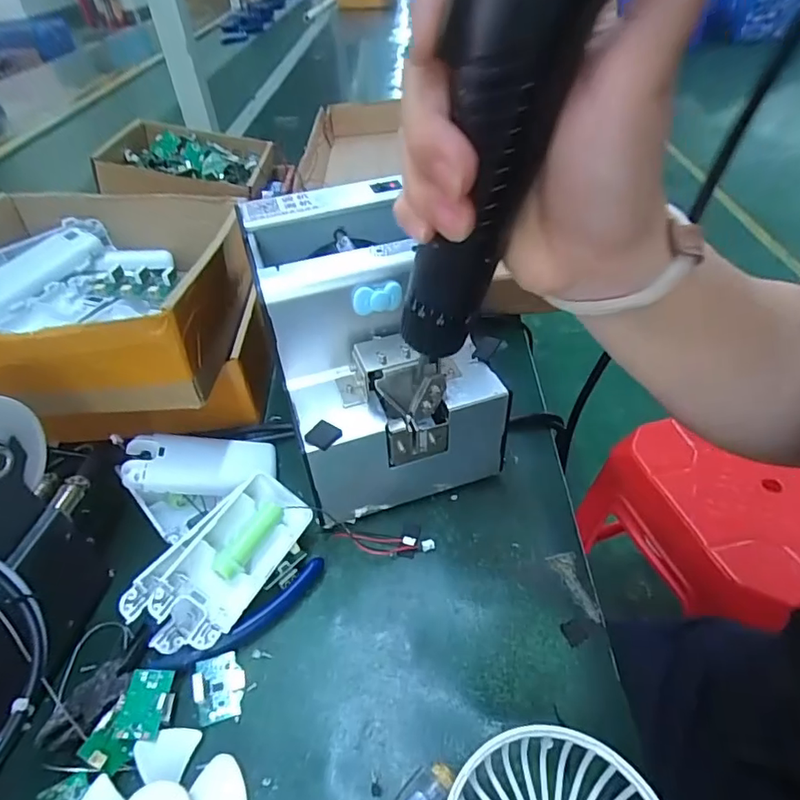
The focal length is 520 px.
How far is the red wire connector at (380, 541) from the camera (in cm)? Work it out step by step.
Edges: (339, 533), (435, 546)
True size ≈ 6.0 cm
Size in pixels = √((435 - 339)² + (546 - 533)²) = 97 px
Depth = focal length · true size / size in pixels = 520 · 6.0 / 97 = 32.2 cm
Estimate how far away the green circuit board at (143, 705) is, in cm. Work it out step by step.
Edges: (151, 669), (132, 741)
True size ≈ 3.6 cm
Size in pixels = √((151 - 132)² + (741 - 669)²) = 74 px
Depth = focal length · true size / size in pixels = 520 · 3.6 / 74 = 25.3 cm
